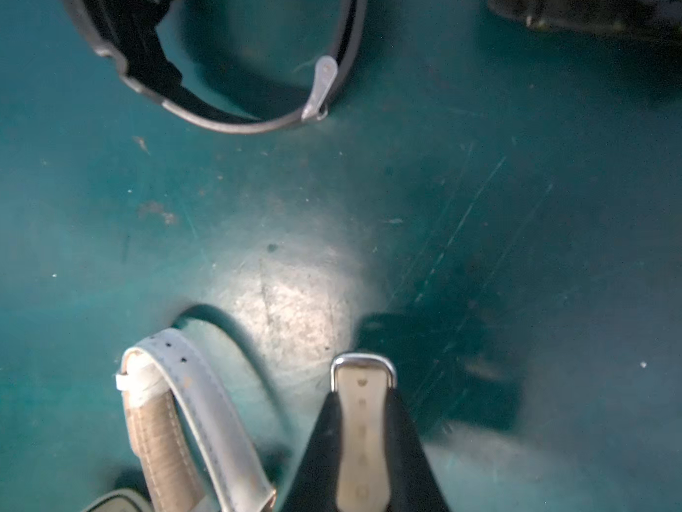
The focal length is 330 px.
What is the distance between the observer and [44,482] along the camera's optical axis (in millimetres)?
153

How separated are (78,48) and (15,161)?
4.9 centimetres

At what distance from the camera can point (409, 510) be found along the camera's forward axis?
0.210ft

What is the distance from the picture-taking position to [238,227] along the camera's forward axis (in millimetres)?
114

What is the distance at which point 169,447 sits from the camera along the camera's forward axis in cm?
11.9

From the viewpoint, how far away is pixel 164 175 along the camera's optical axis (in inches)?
4.60

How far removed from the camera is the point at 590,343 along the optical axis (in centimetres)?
9.6

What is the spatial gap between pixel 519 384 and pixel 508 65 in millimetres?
88

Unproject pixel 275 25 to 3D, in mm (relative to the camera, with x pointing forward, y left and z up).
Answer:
(100, 20, 67)

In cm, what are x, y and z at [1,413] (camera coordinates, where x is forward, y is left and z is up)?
(15.2, 14.5, -6.2)

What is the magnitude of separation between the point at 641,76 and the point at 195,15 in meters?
0.13

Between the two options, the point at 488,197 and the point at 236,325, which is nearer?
the point at 488,197

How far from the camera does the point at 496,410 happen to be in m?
0.11

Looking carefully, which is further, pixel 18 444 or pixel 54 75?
pixel 18 444

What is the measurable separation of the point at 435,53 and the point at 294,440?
0.13 m

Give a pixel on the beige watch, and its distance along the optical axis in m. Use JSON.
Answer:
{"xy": [361, 458], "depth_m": 0.085}

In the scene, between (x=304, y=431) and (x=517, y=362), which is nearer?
(x=517, y=362)

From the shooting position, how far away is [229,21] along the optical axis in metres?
0.10
